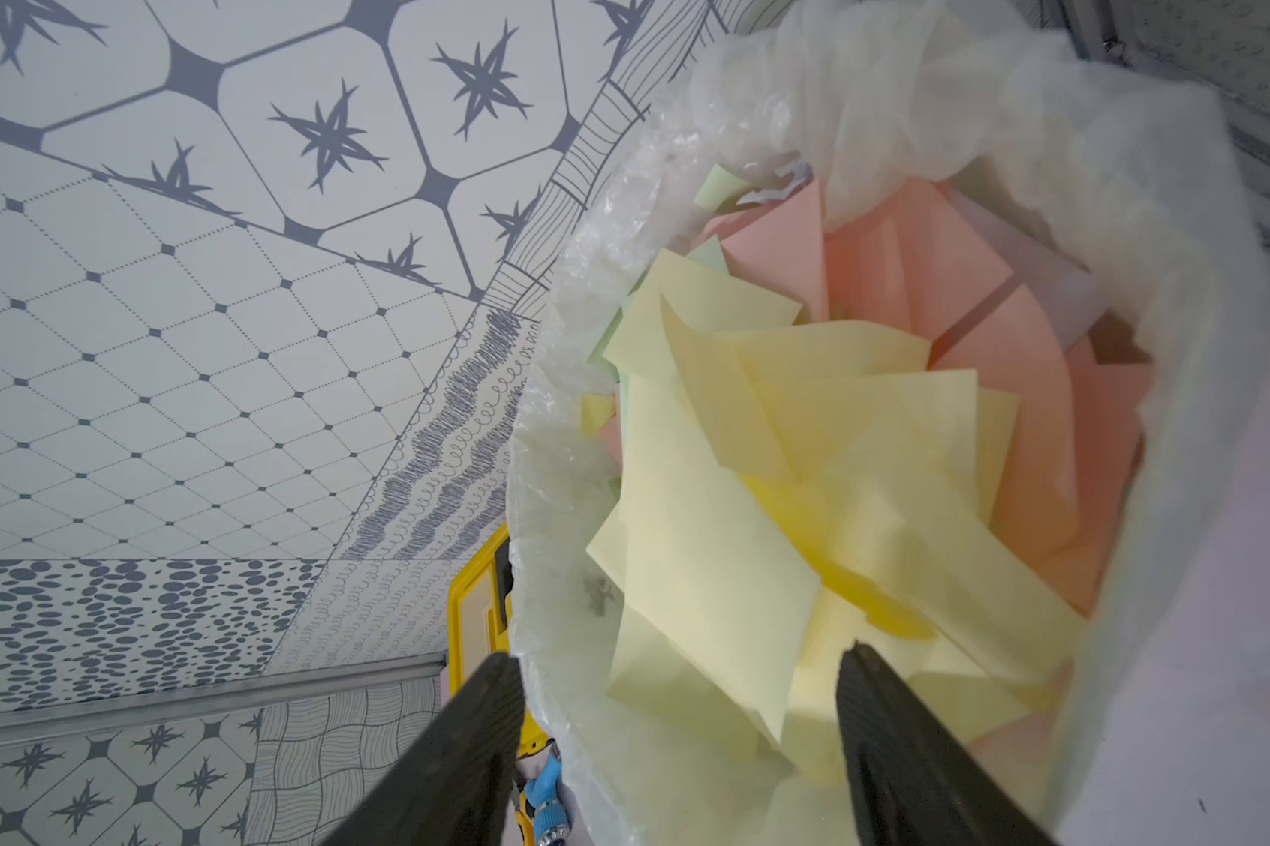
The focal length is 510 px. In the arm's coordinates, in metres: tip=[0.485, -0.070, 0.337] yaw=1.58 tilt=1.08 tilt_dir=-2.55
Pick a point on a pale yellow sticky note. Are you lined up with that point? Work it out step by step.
Pale yellow sticky note: pixel (718, 578)
Going straight down, the gripper lands at: (766, 663)
Error right in the picture ~ -0.011 m
Error up in the picture ~ 0.017 m
Picture right, in the arm's axes = (cos(yaw), sin(yaw)) = (cos(1.58), sin(1.58)) = (-0.009, 1.000)
Picture up, in the arm's axes = (-sin(yaw), cos(yaw)) = (-1.000, -0.009)
Move = error right * picture right + error up * picture up = -0.011 * (-0.009, 1.000) + 0.017 * (-1.000, -0.009) = (-0.017, -0.011) m
Target = tip + move = (0.485, -0.070) + (-0.017, -0.011) = (0.468, -0.081) m
Distance to move = sqrt((-0.017)**2 + (-0.011)**2) = 0.02025 m
Lined up (within 0.02 m)? 0.02025 >= 0.02, so no
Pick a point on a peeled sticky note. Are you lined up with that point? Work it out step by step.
Peeled sticky note: pixel (599, 403)
Going straight down, the gripper lands at: (766, 663)
Error right in the picture ~ -0.122 m
Error up in the picture ~ 0.097 m
Picture right, in the arm's axes = (cos(yaw), sin(yaw)) = (cos(1.58), sin(1.58)) = (-0.009, 1.000)
Picture up, in the arm's axes = (-sin(yaw), cos(yaw)) = (-1.000, -0.009)
Move = error right * picture right + error up * picture up = -0.122 * (-0.009, 1.000) + 0.097 * (-1.000, -0.009) = (-0.096, -0.123) m
Target = tip + move = (0.485, -0.070) + (-0.096, -0.123) = (0.389, -0.193) m
Distance to move = sqrt((-0.096)**2 + (-0.123)**2) = 0.156 m
Lined up (within 0.02 m)? 0.156 >= 0.02, so no
